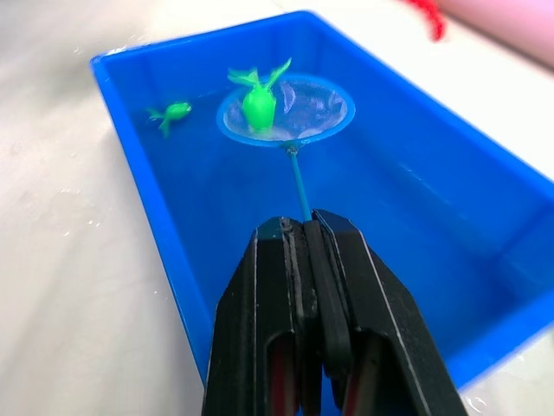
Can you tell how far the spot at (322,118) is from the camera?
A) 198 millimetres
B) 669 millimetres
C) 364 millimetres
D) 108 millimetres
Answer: A
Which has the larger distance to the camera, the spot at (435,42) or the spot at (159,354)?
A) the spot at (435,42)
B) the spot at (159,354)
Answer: A
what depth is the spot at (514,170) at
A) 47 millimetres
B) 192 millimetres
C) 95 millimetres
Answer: B
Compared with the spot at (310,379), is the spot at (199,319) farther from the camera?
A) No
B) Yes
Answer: B
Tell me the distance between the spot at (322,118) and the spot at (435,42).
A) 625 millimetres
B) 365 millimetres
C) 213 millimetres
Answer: B
